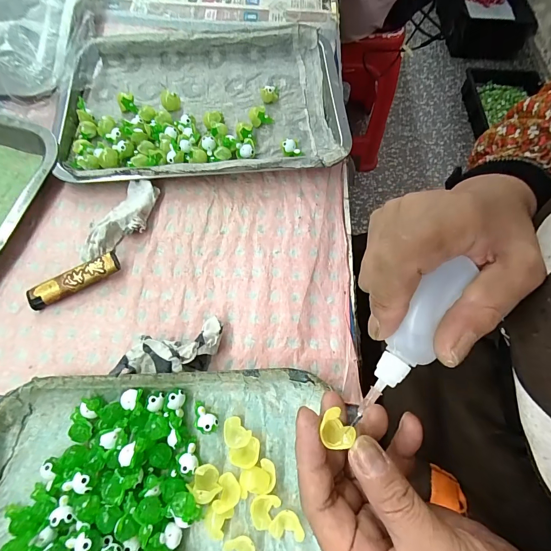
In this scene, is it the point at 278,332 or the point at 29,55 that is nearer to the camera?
the point at 278,332

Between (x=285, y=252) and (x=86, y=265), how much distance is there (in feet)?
0.592

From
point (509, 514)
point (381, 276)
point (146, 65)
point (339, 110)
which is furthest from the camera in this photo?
point (146, 65)

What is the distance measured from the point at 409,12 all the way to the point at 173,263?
0.866 m

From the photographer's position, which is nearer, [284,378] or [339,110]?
[284,378]

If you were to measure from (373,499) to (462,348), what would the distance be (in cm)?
9.0

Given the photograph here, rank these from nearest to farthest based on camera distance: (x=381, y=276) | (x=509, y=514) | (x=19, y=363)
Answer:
(x=381, y=276) < (x=509, y=514) < (x=19, y=363)

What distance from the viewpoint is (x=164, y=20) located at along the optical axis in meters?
0.452

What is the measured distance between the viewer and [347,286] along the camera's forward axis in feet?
1.058

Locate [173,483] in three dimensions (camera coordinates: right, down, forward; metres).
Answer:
(-0.072, 0.147, 0.236)

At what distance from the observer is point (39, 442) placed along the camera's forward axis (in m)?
0.253

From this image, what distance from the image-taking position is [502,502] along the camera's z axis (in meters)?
0.222

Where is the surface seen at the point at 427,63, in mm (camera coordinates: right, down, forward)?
(619, -864, 1363)

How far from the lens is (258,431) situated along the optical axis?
0.851ft

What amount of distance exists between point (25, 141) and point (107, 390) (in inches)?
11.23

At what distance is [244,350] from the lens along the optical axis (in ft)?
0.943

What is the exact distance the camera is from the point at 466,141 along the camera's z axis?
1.273 m

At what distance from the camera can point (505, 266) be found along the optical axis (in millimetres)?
173

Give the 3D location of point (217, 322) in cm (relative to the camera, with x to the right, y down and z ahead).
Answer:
(-4.9, 4.0, 28.0)

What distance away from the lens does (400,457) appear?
205mm

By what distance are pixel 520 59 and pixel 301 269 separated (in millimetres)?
1656

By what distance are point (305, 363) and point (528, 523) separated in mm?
173

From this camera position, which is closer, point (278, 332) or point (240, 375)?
point (240, 375)
